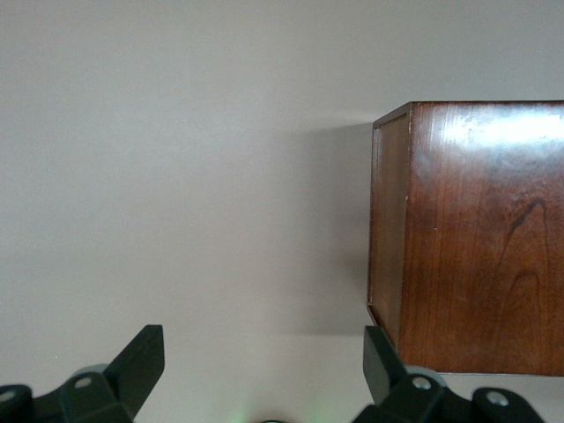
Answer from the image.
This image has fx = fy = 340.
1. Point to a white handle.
This image doesn't seem to have a white handle in it.
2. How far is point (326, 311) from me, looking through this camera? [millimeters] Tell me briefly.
It's 658 mm away.
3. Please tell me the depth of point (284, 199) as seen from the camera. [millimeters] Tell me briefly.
It's roughly 631 mm from the lens.
